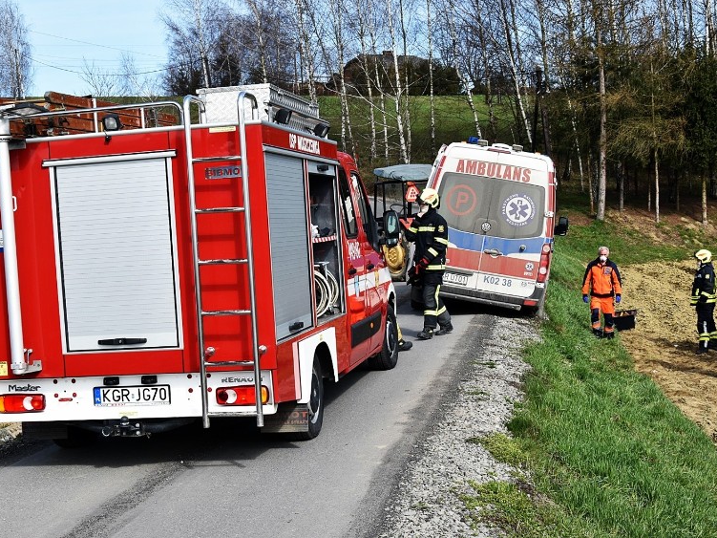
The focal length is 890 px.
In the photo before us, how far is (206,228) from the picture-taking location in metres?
6.52

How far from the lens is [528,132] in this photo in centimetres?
4020

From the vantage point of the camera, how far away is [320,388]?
779 centimetres

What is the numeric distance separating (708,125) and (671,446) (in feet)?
109

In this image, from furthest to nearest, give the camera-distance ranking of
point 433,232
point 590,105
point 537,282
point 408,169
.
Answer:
point 590,105, point 408,169, point 537,282, point 433,232

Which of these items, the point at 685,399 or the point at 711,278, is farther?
the point at 711,278

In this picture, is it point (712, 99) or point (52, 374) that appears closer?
point (52, 374)

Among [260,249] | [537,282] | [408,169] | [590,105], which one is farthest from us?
[590,105]

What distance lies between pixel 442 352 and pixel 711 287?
22.2 ft

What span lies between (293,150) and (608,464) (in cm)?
366

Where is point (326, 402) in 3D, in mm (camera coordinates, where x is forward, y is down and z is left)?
(9215, 1387, 327)

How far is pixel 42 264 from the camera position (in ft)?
21.8

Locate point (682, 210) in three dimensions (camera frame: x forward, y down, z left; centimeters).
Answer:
(4221, -276, -1533)

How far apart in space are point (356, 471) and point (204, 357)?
4.64 ft

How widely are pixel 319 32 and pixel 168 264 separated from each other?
33.9 m

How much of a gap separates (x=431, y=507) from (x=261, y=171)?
2664mm

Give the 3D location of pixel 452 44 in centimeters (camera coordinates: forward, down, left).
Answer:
(4558, -1150, -480)

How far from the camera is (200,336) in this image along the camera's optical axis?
6532 millimetres

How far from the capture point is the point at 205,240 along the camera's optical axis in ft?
21.4

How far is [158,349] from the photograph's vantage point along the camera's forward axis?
262 inches

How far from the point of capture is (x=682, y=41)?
47980mm

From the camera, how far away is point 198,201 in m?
6.51
